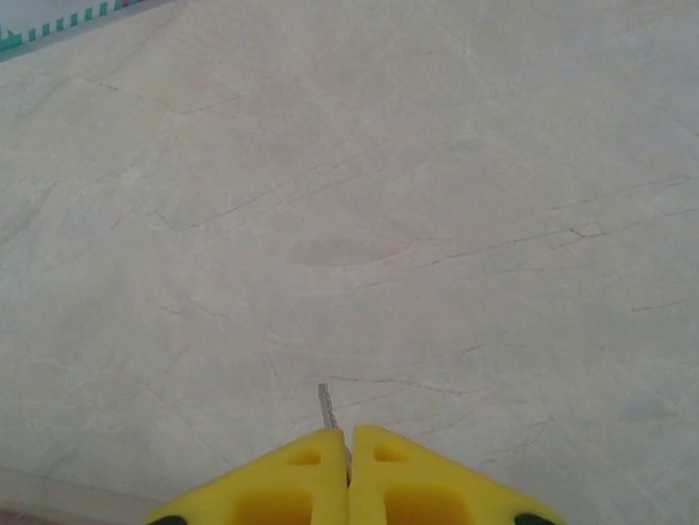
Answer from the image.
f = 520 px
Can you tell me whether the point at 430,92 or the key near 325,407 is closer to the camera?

The key near 325,407 is closest.

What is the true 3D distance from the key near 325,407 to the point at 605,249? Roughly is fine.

That's roughly 11cm.

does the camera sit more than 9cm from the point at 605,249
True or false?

True

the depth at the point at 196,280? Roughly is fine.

The camera is 22cm from the point at 196,280.

